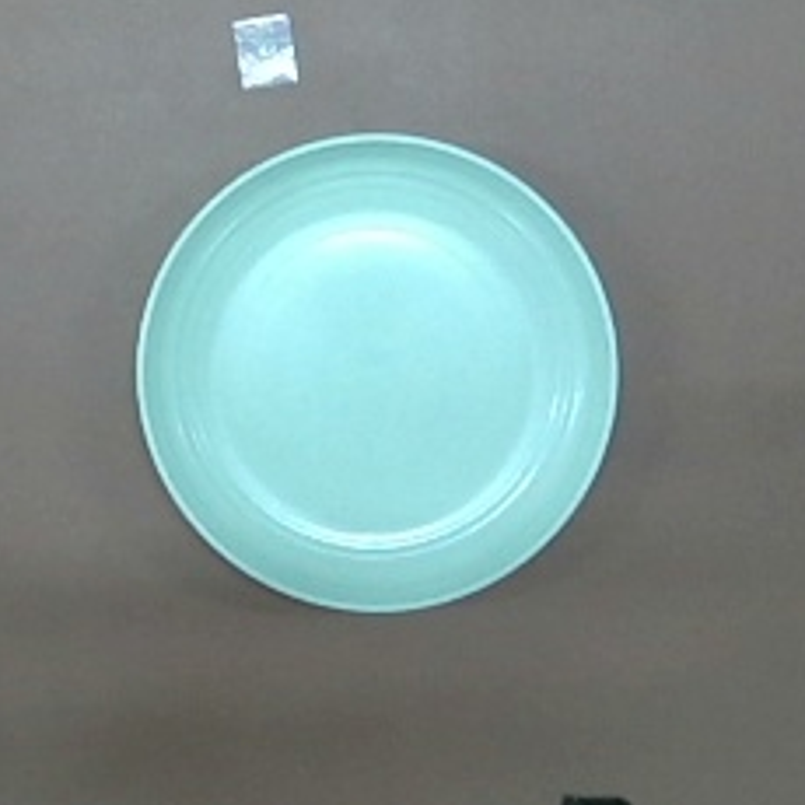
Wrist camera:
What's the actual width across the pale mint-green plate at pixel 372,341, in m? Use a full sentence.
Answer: The width of the pale mint-green plate at pixel 372,341 is 0.196 metres.
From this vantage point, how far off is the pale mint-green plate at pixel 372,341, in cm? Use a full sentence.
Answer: The z-distance from the camera to the pale mint-green plate at pixel 372,341 is 57.6 centimetres.
